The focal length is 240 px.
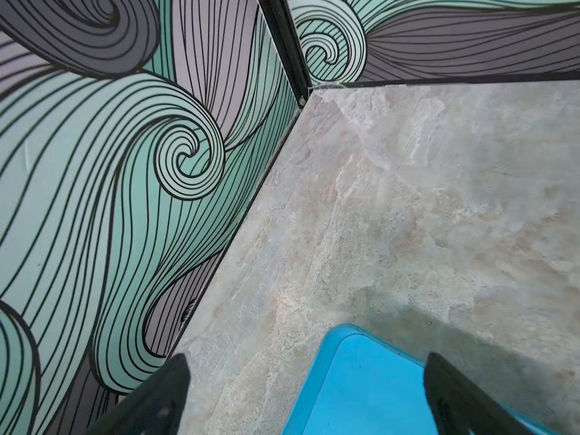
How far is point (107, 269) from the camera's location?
280 mm

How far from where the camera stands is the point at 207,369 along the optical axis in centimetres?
27.1

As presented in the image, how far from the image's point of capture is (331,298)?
0.840 ft

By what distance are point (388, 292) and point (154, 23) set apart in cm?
36.3

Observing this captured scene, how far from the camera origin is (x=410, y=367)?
199mm

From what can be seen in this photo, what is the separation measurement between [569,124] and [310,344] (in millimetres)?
353

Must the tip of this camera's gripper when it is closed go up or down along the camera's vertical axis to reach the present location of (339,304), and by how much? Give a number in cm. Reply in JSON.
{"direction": "down", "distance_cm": 3.2}

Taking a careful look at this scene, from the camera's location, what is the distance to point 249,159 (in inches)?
16.89

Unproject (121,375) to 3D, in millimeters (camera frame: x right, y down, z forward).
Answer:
(-205, 181, 308)

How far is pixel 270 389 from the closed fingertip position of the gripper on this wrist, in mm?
178

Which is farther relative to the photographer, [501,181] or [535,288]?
[501,181]

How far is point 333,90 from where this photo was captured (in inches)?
16.86

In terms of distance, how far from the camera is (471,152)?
274 mm

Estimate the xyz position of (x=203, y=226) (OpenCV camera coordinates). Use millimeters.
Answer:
(-127, 13, 375)

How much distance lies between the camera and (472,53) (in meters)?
0.334

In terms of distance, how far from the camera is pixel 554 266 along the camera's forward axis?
19.4 centimetres

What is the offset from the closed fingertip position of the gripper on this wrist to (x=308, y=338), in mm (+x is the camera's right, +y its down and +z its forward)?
(14, 62, 153)

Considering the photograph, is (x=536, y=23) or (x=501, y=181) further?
(x=536, y=23)

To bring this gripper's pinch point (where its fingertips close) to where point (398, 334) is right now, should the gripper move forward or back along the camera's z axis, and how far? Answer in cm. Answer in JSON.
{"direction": "forward", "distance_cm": 12.3}

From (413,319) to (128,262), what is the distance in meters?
0.313

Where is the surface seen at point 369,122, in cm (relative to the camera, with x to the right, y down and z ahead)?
(11.9, -13.1, 35.9)

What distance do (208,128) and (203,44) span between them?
0.096 metres

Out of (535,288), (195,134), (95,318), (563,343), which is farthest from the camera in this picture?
(195,134)

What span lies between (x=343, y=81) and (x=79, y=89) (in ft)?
1.262

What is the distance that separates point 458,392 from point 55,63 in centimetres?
33.7

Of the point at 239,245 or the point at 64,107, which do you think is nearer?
the point at 64,107

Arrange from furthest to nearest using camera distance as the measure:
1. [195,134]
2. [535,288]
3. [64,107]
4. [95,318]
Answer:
1. [195,134]
2. [95,318]
3. [64,107]
4. [535,288]
